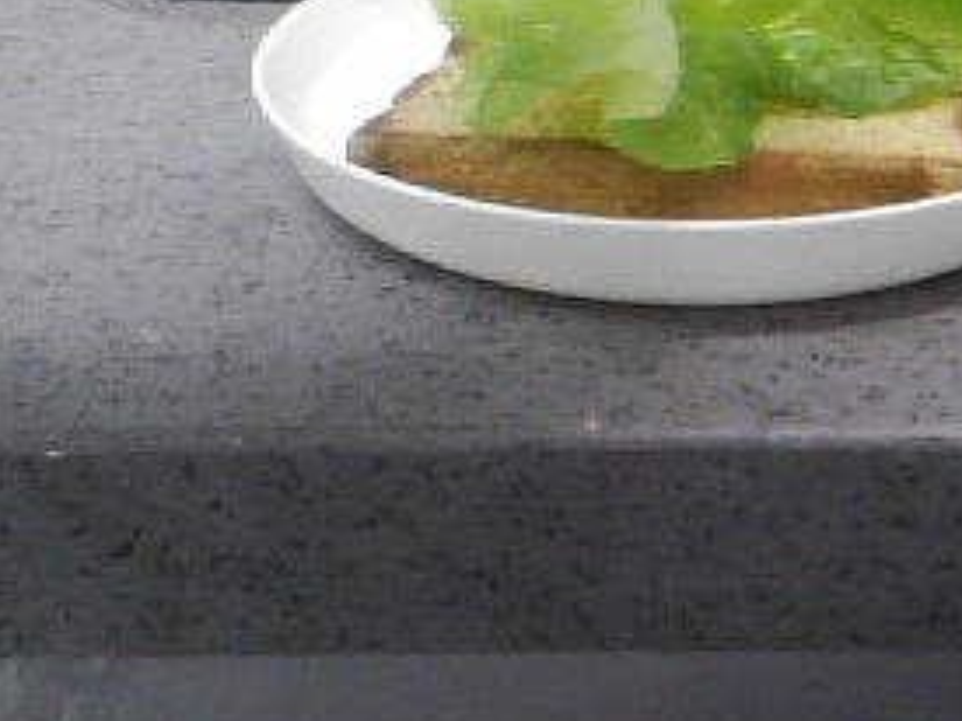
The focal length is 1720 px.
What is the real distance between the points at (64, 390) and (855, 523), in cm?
12.6
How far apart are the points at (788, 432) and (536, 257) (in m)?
0.053
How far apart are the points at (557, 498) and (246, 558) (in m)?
0.050
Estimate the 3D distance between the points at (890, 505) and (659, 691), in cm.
6.6
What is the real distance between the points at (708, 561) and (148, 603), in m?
0.088
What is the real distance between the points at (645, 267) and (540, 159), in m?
0.037
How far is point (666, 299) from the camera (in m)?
0.284
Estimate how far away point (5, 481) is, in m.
0.261
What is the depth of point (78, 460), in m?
0.260
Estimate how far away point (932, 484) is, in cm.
26.1
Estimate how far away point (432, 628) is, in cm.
27.2
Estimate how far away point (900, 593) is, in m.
0.269
